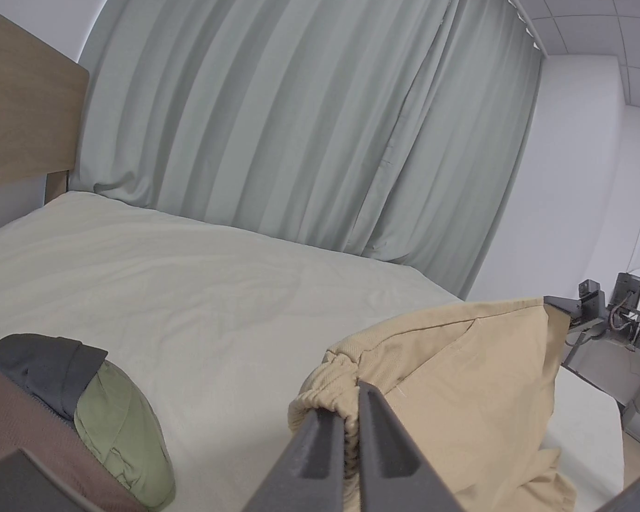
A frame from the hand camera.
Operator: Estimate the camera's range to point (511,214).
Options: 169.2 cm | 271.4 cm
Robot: 169.2 cm
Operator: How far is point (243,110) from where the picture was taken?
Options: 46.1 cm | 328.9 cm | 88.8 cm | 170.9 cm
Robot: 88.8 cm
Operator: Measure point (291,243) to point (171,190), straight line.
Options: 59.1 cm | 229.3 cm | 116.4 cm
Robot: 59.1 cm
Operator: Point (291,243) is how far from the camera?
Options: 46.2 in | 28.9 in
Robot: 46.2 in
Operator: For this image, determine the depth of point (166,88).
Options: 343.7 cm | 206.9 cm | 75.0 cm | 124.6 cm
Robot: 75.0 cm
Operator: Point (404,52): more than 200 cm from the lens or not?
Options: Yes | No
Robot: No
